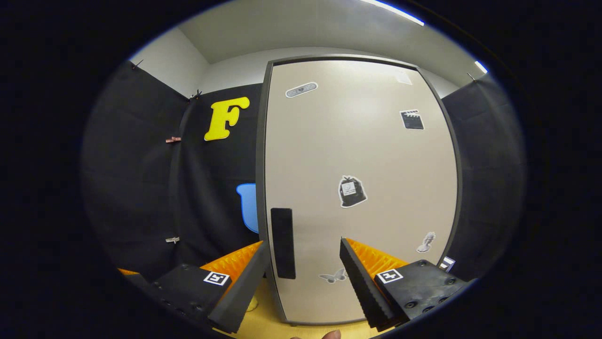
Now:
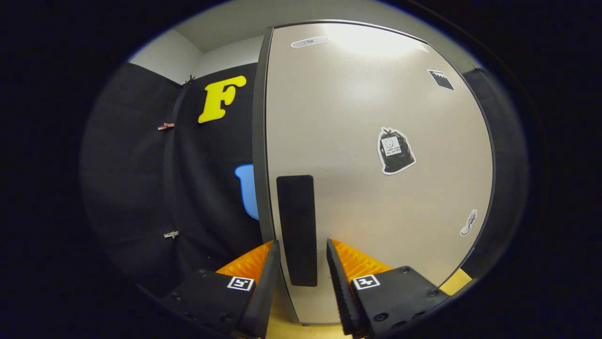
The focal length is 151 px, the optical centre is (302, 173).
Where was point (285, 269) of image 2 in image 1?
[275, 267]
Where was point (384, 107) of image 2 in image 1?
[348, 159]
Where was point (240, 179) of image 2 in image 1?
[241, 196]
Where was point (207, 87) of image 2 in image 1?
[213, 105]
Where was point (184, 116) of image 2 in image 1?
[190, 131]
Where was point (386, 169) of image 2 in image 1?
[344, 204]
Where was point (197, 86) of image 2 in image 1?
[204, 103]
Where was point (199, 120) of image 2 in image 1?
[205, 138]
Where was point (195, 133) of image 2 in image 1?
[201, 149]
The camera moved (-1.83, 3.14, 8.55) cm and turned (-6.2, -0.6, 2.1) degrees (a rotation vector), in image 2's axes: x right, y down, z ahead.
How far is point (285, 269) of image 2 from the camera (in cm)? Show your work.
Same point in image 1: (275, 267)
Lens distortion: too large to triangulate
Depth ≈ 14.9 cm
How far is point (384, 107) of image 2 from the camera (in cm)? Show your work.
Same point in image 1: (348, 159)
Lens distortion: too large to triangulate
Depth ≈ 13.2 cm
